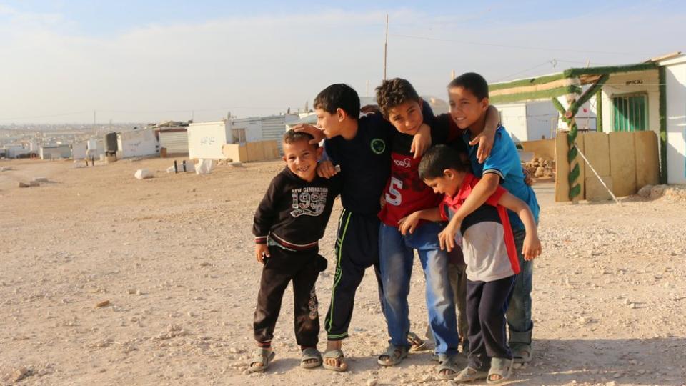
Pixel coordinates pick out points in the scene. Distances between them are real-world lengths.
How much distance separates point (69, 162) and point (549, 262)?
176ft

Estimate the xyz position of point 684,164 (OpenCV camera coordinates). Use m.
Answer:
(6.73, -0.57, 13.23)

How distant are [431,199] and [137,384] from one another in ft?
6.73

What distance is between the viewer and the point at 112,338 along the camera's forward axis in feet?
16.2

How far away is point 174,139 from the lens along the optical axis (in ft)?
187

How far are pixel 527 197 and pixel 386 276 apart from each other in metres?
0.95

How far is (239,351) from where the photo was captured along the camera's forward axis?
452cm

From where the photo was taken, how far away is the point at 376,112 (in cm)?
416

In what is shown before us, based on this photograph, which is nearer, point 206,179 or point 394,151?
point 394,151

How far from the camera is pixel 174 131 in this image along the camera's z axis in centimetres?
5703

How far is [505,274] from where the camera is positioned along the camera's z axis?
363 cm

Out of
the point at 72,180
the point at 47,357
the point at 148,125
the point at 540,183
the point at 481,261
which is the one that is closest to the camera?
the point at 481,261

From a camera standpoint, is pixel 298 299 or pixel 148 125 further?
pixel 148 125

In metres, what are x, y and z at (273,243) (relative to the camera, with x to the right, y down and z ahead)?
(-0.44, 0.31, 4.20)

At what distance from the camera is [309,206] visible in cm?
415

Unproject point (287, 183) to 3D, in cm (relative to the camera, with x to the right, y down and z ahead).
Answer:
(-34, -6, 412)

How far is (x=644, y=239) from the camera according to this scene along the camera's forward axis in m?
7.95

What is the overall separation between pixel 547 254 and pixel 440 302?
3.92m

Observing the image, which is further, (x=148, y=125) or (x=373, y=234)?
(x=148, y=125)

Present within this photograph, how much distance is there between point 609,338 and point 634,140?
1021 cm

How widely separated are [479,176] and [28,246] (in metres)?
8.22

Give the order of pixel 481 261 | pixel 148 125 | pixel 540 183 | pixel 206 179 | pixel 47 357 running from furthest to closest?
pixel 148 125
pixel 206 179
pixel 540 183
pixel 47 357
pixel 481 261

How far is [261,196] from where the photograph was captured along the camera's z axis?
17.8 meters
